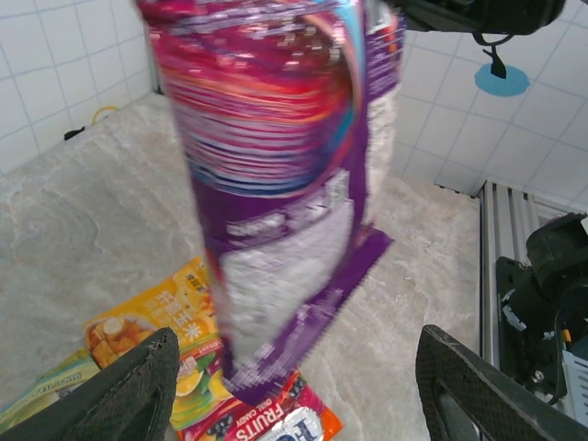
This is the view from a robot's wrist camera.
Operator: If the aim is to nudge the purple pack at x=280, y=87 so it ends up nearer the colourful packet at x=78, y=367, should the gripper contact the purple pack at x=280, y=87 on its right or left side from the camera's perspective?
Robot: right
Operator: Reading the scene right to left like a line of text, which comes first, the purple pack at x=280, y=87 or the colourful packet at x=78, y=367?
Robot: the purple pack
